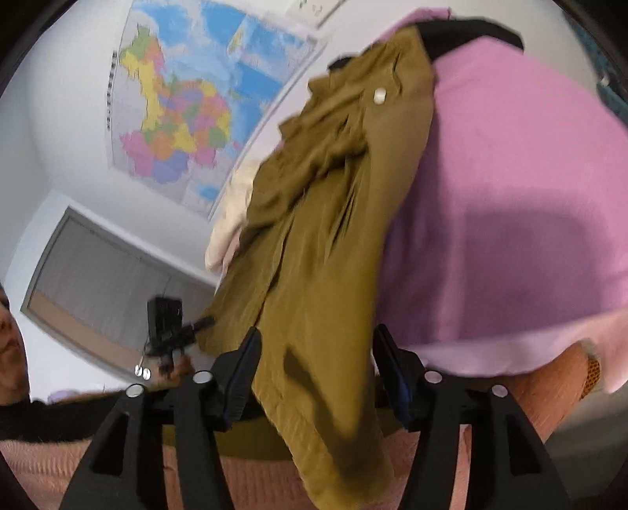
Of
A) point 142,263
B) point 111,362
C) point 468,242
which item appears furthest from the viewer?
point 142,263

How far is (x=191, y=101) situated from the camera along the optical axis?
0.536 metres

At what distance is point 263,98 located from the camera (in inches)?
20.56

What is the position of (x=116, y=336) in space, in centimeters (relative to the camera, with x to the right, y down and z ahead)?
(-132.9, 44.5, 121.9)

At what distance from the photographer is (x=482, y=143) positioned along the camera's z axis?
11.6cm

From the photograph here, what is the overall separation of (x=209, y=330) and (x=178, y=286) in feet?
4.539

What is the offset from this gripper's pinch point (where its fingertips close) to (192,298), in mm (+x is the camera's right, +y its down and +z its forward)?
(-886, 167, 1498)

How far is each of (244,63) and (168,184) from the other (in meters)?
0.679

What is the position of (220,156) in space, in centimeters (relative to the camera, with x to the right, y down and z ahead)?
(-31.8, -39.0, 73.3)

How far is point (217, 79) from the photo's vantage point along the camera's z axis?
47.0 cm

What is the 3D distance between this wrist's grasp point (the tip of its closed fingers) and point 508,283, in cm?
10.1

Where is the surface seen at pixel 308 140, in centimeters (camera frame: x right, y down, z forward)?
(-1.0, -20.8, 35.4)

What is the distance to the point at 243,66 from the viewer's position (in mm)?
437

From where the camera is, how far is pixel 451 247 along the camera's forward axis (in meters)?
0.119

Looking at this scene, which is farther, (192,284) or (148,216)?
(192,284)

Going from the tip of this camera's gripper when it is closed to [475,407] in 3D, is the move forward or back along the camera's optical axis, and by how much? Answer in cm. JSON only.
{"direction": "back", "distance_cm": 7.0}

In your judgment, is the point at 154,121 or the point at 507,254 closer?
the point at 507,254

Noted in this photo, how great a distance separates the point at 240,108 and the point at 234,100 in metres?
0.030

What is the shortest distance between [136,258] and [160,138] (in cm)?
114.5

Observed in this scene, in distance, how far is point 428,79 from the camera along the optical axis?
17.4cm

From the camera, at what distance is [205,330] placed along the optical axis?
0.450 metres

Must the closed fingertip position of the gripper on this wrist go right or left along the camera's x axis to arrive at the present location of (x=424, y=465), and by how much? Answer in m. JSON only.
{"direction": "right", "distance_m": 0.026}

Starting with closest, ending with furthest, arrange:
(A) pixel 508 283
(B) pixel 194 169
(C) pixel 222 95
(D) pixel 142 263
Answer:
(A) pixel 508 283 < (C) pixel 222 95 < (B) pixel 194 169 < (D) pixel 142 263

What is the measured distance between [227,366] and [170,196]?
1.163 m

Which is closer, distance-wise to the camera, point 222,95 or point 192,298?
point 222,95

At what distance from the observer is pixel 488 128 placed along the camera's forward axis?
113 mm

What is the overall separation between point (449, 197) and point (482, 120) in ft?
0.240
